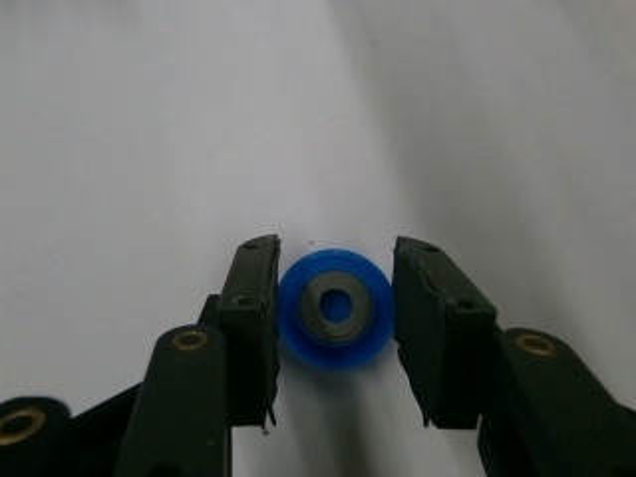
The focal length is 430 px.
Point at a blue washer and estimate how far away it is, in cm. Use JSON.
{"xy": [344, 354], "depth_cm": 8.4}
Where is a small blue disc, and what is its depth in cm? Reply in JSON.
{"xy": [336, 297], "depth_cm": 8.6}
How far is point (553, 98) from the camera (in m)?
0.14
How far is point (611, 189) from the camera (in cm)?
12.9
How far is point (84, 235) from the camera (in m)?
0.12
